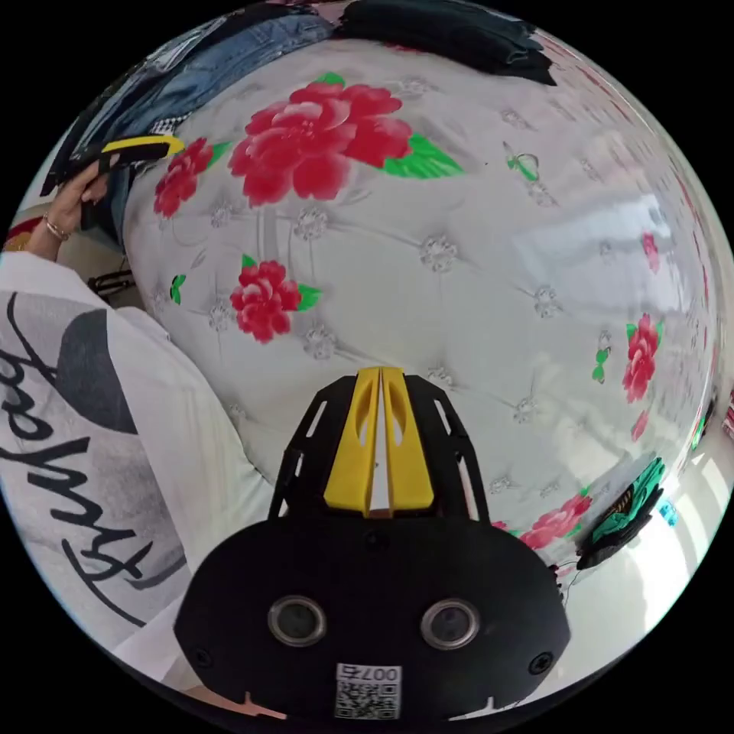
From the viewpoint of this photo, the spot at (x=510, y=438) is 23.1 centimeters away.
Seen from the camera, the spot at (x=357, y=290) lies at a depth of 19.8 centimeters.
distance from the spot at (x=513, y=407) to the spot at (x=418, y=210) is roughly 23.6 centimeters
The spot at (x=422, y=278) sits 18.9 centimeters from the camera.
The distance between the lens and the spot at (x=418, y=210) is 16.7 centimeters.
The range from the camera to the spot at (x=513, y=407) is 21.9 centimeters.
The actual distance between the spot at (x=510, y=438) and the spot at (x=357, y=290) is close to 25.1 centimeters.
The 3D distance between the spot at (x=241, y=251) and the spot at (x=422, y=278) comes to 19.8 centimeters.
